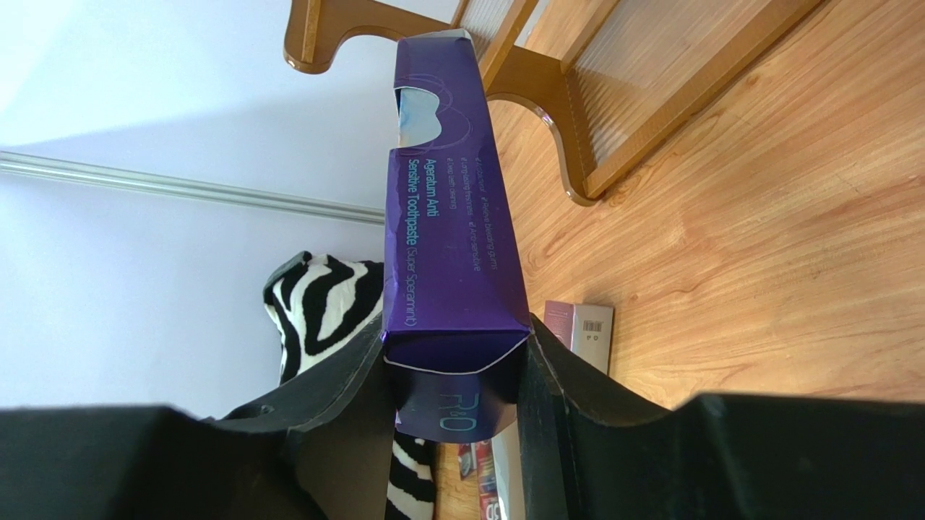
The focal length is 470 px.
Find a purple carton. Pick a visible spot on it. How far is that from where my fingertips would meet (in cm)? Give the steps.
Where the fingertips would meet: pixel (454, 312), depth ≈ 14.9 cm
Purple carton: pixel (454, 305), depth ≈ 11.5 cm
Ahead = object depth − fingertip depth = 11.5 − 14.9 = -3.4 cm
Right of the fingertips ≈ 0.0 cm
Down from the fingertips ≈ -0.5 cm
Distance = √(ahead² + right² + down²) = √((-3.4)² + 0.0² + (-0.5)²) = 3.4 cm
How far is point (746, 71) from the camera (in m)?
0.317
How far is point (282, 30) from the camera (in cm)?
67.1
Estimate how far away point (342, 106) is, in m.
0.818
